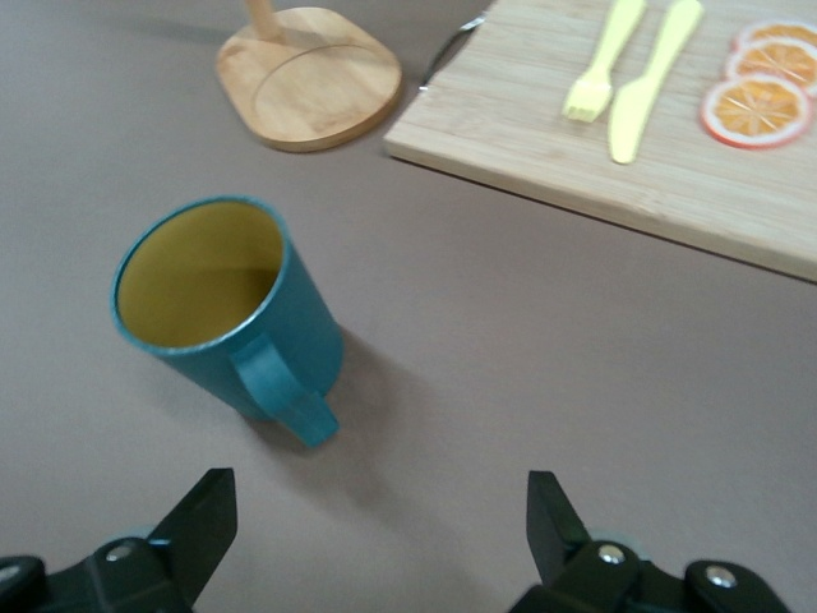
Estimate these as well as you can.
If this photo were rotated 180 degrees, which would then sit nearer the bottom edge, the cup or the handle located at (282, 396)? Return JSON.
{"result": "the cup"}
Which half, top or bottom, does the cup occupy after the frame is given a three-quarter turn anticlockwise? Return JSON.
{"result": "top"}
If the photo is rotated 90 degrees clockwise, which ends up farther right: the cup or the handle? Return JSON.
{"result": "the cup"}
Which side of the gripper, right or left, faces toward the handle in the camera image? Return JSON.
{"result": "left"}
